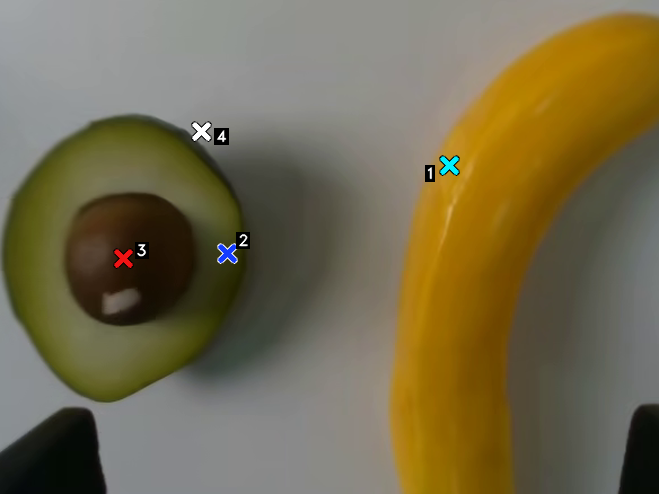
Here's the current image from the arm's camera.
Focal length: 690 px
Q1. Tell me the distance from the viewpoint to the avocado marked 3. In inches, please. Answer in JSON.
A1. {"estimate_in": 7.4}

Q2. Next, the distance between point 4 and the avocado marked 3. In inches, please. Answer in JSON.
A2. {"estimate_in": 2.5}

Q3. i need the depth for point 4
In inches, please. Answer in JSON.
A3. {"estimate_in": 9.2}

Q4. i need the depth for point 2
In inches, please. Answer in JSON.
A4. {"estimate_in": 8.0}

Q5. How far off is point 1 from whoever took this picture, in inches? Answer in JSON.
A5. {"estimate_in": 8.3}

